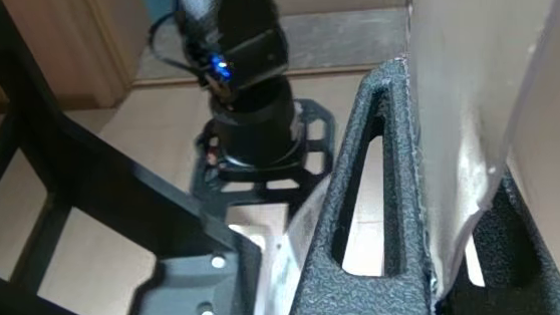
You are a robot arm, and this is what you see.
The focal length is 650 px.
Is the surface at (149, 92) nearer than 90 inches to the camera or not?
Yes.
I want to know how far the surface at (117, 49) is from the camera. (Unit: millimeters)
1484 millimeters, roughly.
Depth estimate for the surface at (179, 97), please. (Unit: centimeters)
Maybe 149.8 centimeters.
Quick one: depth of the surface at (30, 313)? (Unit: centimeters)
Somewhere near 24.7 centimeters.
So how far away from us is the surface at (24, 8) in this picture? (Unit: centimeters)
Around 139.1 centimeters.
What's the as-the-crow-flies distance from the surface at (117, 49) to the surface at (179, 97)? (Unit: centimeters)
The distance is about 17.2 centimeters.
